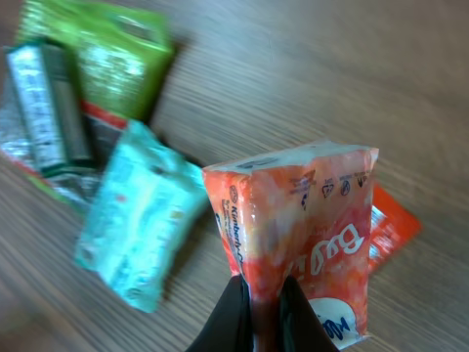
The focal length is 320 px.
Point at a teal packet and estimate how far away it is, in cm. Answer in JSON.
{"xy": [149, 201], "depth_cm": 20.9}
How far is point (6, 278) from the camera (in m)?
0.333
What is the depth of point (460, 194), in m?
0.164
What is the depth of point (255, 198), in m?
0.078
